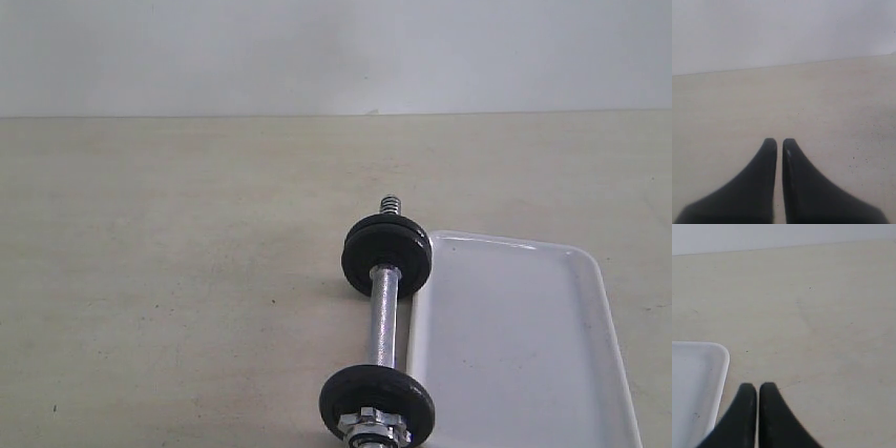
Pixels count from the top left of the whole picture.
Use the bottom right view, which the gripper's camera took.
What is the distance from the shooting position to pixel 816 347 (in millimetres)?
408

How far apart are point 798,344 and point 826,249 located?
31.6 centimetres

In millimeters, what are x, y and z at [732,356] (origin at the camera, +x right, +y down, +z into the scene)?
(-64, 25, 393)

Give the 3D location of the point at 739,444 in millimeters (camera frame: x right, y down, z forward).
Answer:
(-11, 26, 77)

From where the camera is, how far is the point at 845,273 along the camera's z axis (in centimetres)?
56.9

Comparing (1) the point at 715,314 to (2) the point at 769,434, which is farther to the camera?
(1) the point at 715,314

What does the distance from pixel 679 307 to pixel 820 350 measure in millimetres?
230

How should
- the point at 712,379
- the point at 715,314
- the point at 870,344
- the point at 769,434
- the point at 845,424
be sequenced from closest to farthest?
the point at 769,434 < the point at 845,424 < the point at 712,379 < the point at 870,344 < the point at 715,314

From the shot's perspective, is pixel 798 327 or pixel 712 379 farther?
pixel 798 327

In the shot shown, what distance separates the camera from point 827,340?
0.419 meters

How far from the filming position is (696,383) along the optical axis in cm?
35.7

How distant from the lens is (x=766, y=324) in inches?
17.66

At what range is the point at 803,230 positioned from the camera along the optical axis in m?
0.644

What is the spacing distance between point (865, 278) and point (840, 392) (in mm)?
269

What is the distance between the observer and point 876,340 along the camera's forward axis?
1.375 feet

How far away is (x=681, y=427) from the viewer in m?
0.311

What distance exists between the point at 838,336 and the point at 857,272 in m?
0.196
